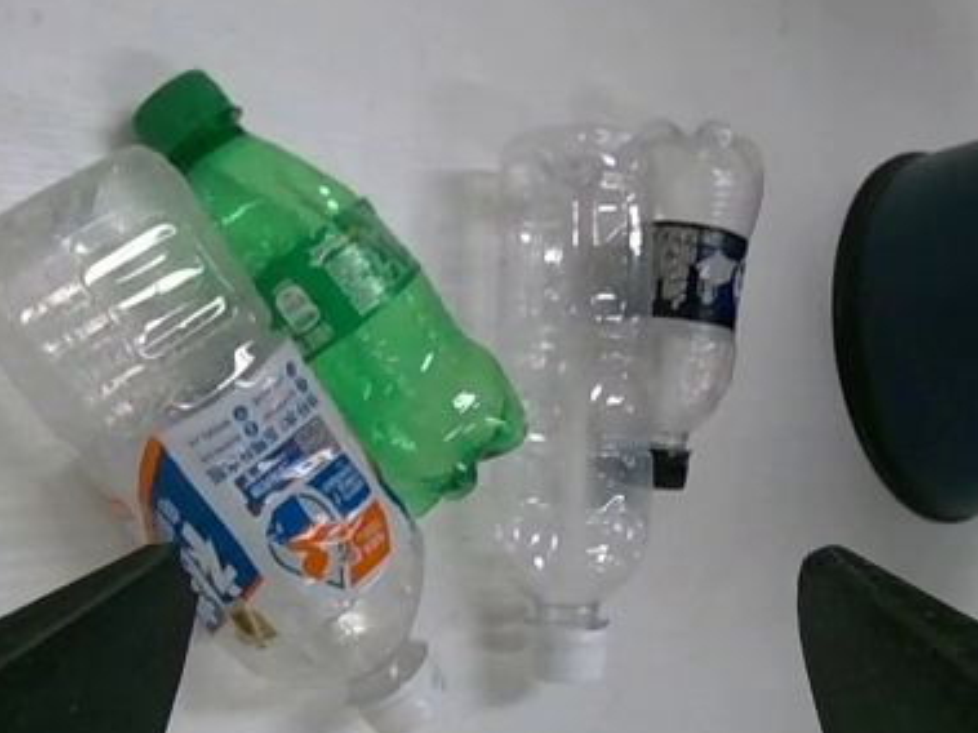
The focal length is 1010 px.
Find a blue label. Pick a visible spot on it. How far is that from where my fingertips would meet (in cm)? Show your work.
Where the fingertips would meet: pixel (491, 566), depth ≈ 14.9 cm
Blue label: pixel (698, 259), depth ≈ 41.6 cm
Forward = object depth - fingertip depth = 41.6 - 14.9 = 26.7 cm
Right of the fingertips ≈ 7.5 cm
Down from the fingertips ≈ -9.7 cm
Straight-line distance = √(forward² + right² + down²) = √(26.7² + 7.5² + (-9.7)²) = 29.4 cm
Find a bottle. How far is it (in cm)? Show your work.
Position in the image: (101, 287)
Edge pixels: (130, 522), (323, 393)
Apparent size = √((323 - 130)² + (522 - 393)²) = 232 px
Actual size ≈ 6.6 cm
Distance from the camera = focal length · actual size / apparent size = 1010 · 6.6 / 232 = 28.7 cm
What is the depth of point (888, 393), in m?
0.555
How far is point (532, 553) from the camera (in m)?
0.392
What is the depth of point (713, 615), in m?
0.491
